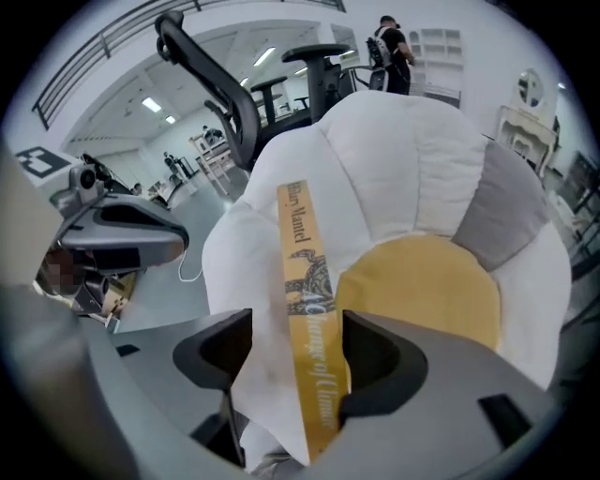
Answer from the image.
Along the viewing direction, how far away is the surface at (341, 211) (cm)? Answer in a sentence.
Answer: From the viewpoint of this photo, the surface at (341, 211) is 29.0 centimetres away.
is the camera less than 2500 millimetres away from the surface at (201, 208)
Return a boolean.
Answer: True
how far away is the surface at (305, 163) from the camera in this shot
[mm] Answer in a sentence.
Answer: The surface at (305, 163) has a depth from the camera of 270 millimetres.
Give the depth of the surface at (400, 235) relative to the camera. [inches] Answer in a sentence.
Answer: In this image, the depth of the surface at (400, 235) is roughly 12.3 inches.
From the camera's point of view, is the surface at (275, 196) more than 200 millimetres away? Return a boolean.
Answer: True
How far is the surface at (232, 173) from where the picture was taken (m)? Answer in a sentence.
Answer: Measured from the camera, the surface at (232, 173) is 1.906 metres away.
